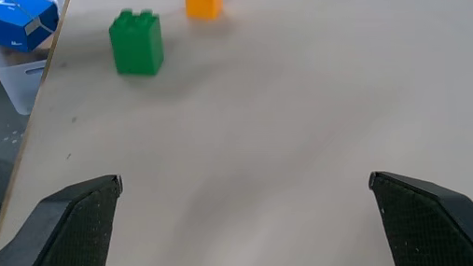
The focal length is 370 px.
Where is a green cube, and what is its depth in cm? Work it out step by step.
Position in the image: (135, 33)
Opposite edges: (136, 14), (136, 74)
Span in the image = 74 - 14 = 60 px
Real span: about 4.4 cm
Distance = focal length * real span / span in the image = 370 * 4.4 / 60 = 27.1 cm
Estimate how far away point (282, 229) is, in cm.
18.3
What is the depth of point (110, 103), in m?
0.274
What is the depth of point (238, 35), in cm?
35.1
